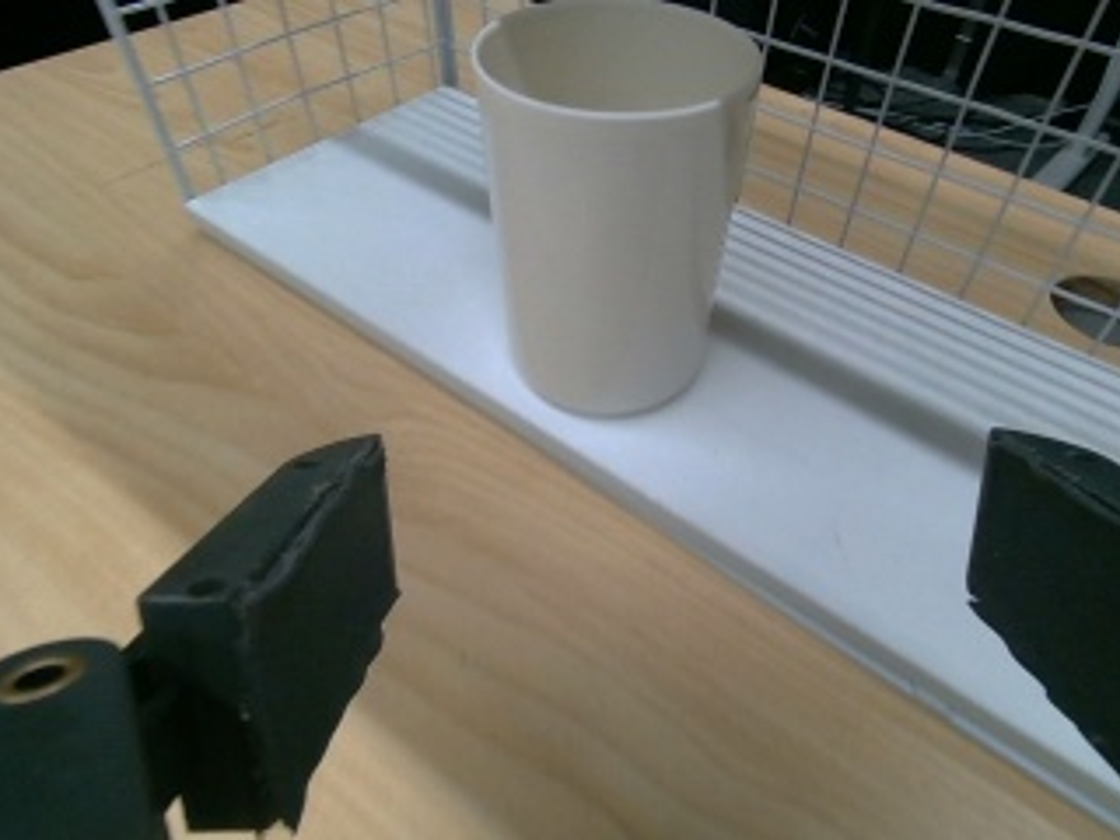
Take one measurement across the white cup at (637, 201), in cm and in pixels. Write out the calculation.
True size ~ 6.4 cm
Edge pixels: (495, 221), (737, 188)
Apparent size = sqrt((737 - 495)**2 + (221 - 188)**2) = 244 px
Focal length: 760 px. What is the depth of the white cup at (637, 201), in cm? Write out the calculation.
Distance = focal length * true size / apparent size = 760 * 6.4 / 244 = 19.9 cm
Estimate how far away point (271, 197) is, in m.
0.32
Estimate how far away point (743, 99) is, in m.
0.17
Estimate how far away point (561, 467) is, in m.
0.25
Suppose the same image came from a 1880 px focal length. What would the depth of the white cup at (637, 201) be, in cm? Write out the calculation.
Distance = focal length * true size / apparent size = 1880 * 6.4 / 244 = 49.3 cm
